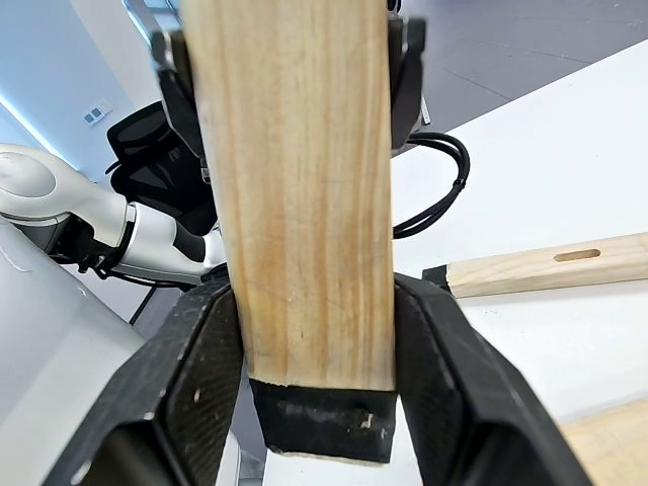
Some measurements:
Prompt: Checking: how far is pixel (324, 172) from pixel (256, 270)? Give it in centimetres. Return JSON.
Response: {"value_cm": 3.0}

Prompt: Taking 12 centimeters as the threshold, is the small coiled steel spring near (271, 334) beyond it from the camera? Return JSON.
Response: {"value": null}

Prompt: Locate a wooden leg and estimate the distance from the camera (centimetres). Return JSON.
Response: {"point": [527, 271], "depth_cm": 26.3}

Prompt: Find the depth of pixel (573, 315). Give it in centimetres. Return JSON.
Response: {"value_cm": 24.0}

